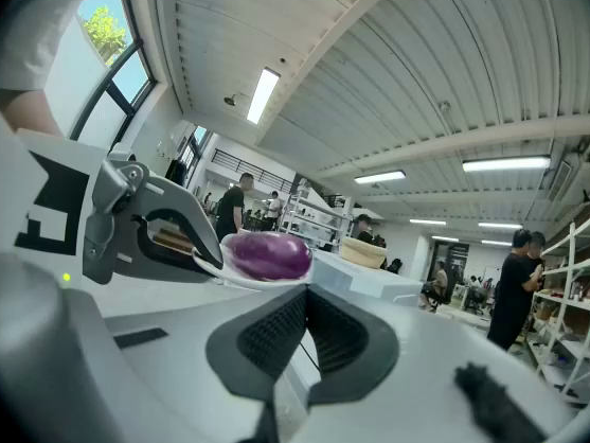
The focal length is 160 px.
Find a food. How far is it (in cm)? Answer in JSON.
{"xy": [264, 255], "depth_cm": 12.5}
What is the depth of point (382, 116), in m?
1.816
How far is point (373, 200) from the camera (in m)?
4.137
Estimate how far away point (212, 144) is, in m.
4.216
